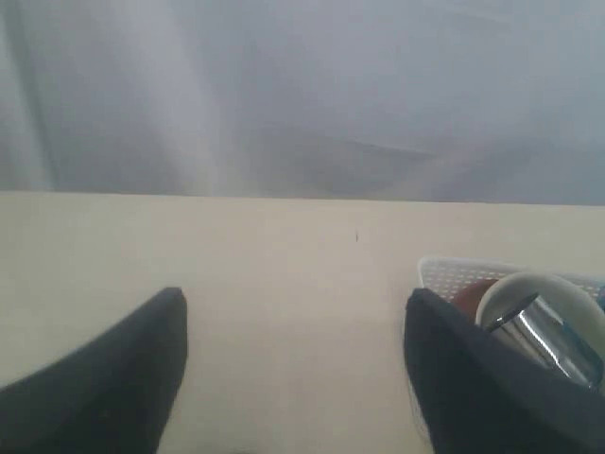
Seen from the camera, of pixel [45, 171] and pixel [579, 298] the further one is pixel [45, 171].
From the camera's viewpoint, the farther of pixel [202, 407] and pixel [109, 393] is pixel [202, 407].
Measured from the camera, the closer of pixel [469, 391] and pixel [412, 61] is pixel [469, 391].
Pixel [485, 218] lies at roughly 66.9cm from the camera.
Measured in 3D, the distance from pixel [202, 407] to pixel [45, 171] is 58.4cm.
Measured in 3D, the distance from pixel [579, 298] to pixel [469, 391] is 40.7cm.
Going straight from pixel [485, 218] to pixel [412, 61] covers 28.5cm.
